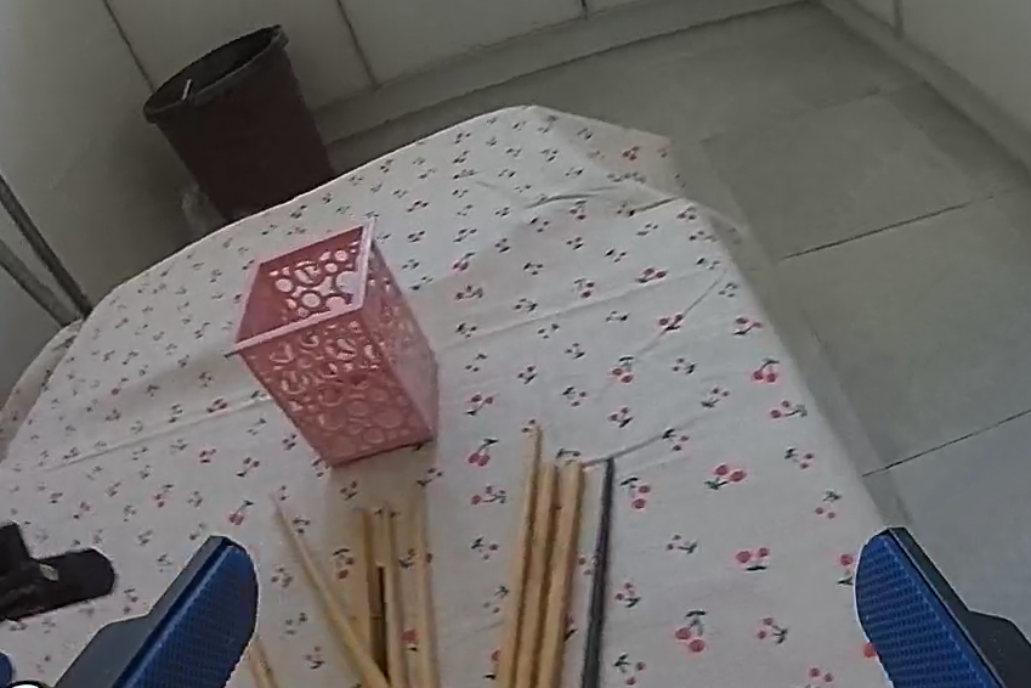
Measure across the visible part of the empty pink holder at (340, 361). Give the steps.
Physical span ≈ 12.4 cm
Edges: (285, 252), (385, 452)
Span in the image = √((385 - 285)² + (452 - 252)²) = 224 px
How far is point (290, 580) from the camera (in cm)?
36.1
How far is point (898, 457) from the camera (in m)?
0.60
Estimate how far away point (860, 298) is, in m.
0.74
